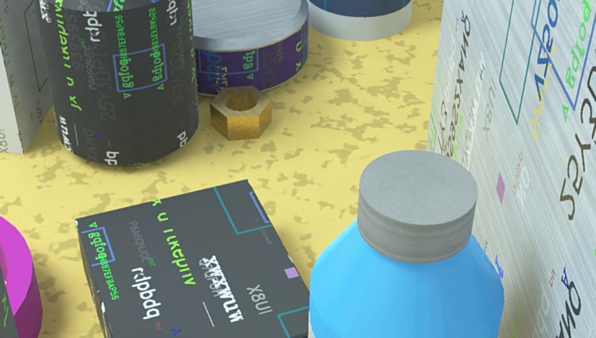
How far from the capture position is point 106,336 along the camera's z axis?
1.108ft

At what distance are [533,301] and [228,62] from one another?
23.6 cm

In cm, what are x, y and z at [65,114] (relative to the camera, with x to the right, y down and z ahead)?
(-10.3, -2.4, 42.0)

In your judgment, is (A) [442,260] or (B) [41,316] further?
(B) [41,316]

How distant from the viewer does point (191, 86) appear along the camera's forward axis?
429 millimetres

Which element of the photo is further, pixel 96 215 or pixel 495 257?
pixel 96 215

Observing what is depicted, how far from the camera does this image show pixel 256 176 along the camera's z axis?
1.411 feet

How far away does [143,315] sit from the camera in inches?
12.77

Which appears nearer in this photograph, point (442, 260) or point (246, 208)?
point (442, 260)

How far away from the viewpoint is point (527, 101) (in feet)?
0.876

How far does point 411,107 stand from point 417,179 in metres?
0.236

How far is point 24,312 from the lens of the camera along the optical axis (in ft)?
1.109

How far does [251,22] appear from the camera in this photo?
0.469 meters

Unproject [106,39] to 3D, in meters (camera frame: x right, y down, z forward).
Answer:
(-0.078, -0.053, 0.386)

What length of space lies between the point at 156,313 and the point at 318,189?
0.121m

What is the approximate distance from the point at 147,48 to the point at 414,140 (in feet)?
0.451

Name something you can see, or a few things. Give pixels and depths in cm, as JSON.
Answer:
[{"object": "nut", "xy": [240, 113], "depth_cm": 44.6}]

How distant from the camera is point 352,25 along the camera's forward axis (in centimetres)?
51.9
